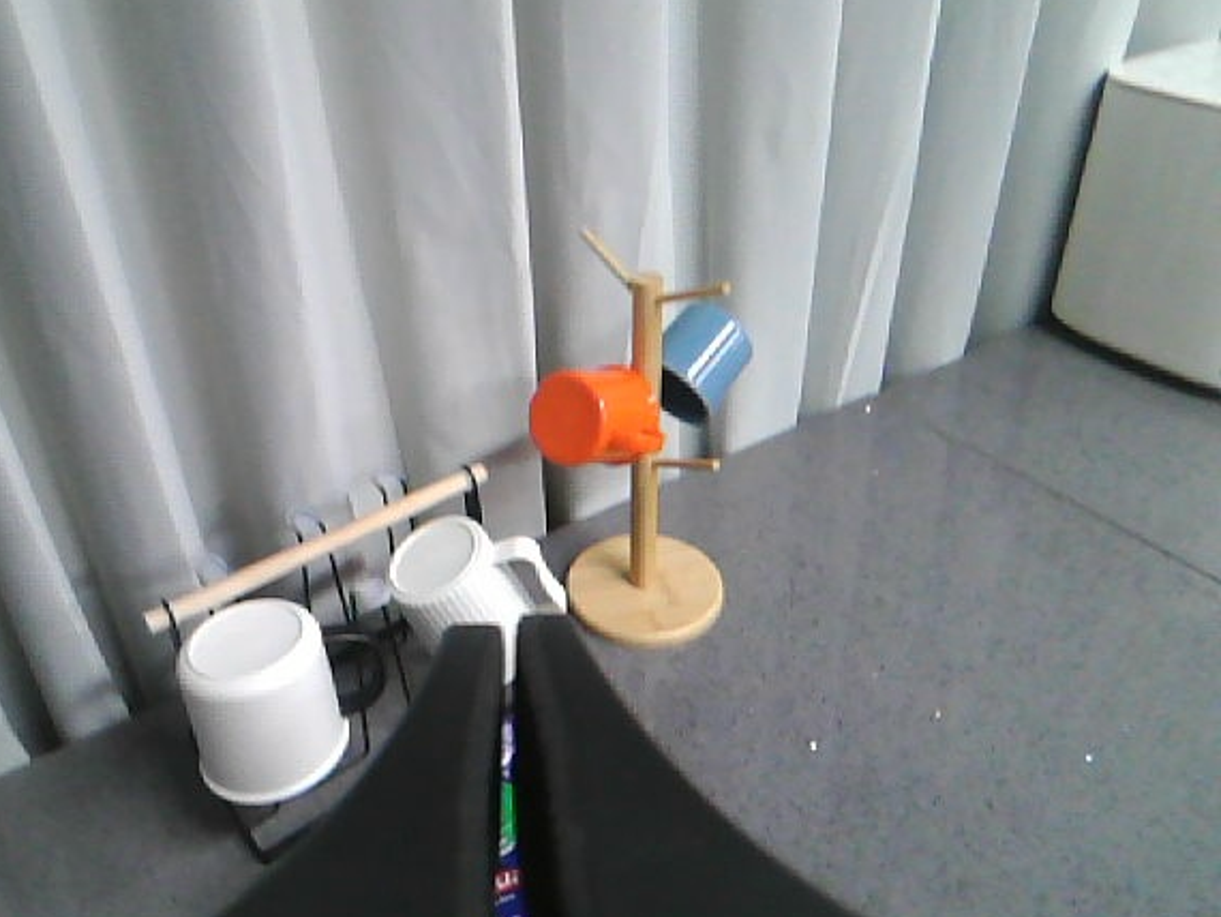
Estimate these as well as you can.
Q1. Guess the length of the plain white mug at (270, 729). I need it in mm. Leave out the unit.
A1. 122

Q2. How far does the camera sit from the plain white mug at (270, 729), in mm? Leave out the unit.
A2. 632

